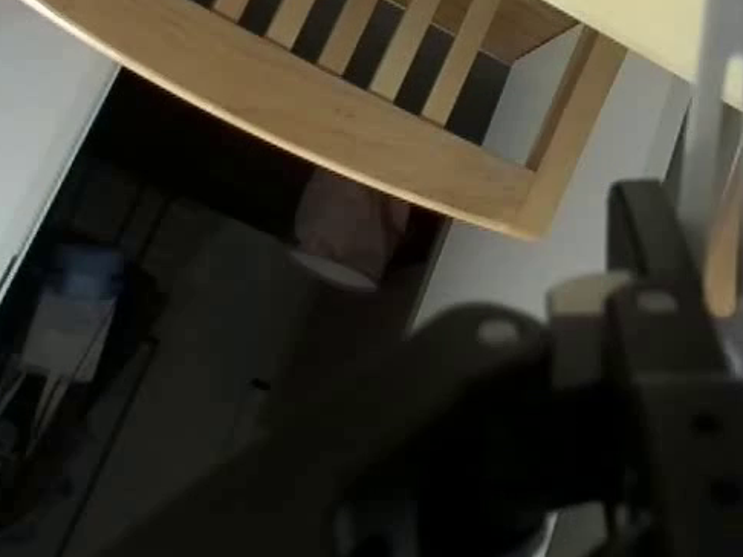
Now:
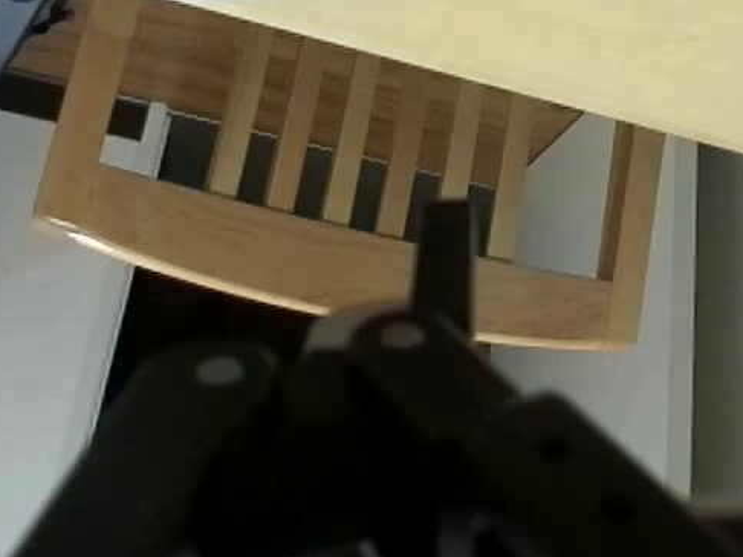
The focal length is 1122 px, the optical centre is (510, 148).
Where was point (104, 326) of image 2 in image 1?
[86, 99]
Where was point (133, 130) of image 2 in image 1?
out of view
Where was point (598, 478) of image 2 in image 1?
on the gripper
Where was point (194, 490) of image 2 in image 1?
on the gripper
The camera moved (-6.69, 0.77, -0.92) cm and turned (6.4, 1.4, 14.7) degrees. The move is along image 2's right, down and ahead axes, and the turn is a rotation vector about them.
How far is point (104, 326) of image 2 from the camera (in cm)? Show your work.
In image 1: (86, 99)
Lens distortion: small
Corrected for the turn = (86, 99) rotated by (-6.4, -1.4, -14.7) degrees = (69, 338)
Parallax in x = 69 - 104 = -35 px
Pixels from centre = 69 - 510 = -441 px
Depth = (focal length * move right - pixels from centre * move ahead) / parallax = (1122 * (-6.69) - (-441) * (-0.92)) / (-35) = (-7506.18 - 405.72) / (-35) = -7911.9 / (-35) = 226.1 cm
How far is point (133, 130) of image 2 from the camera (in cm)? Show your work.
In image 1: out of view, so can't triangulate
Depth by eye ≈ 255.9 cm
